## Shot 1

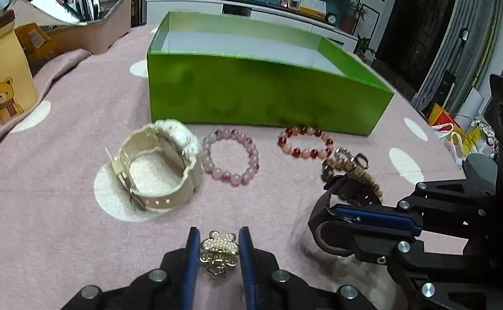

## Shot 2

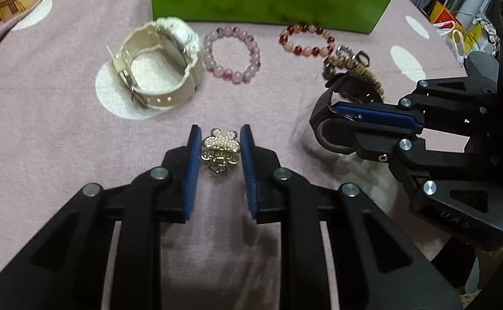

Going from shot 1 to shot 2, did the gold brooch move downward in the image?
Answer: no
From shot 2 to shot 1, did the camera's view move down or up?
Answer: up
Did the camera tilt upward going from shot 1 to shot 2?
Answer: no
